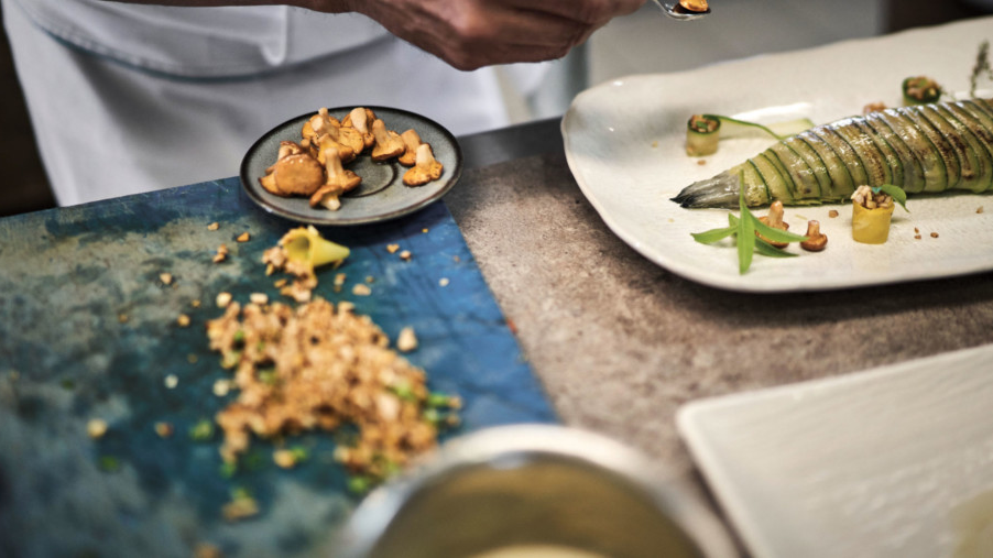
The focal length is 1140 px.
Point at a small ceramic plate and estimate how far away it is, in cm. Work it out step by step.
Pixel: (374, 175)
Edges: (240, 182), (460, 164)
Apparent span = √((460 − 240)² + (182 − 164)²) = 221 px
True span ≈ 11.5 cm
Depth = focal length × true span / apparent span = 1140 × 11.5 / 221 = 59.3 cm
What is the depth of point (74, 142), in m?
0.781
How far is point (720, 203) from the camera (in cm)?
63.0
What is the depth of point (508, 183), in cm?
66.2
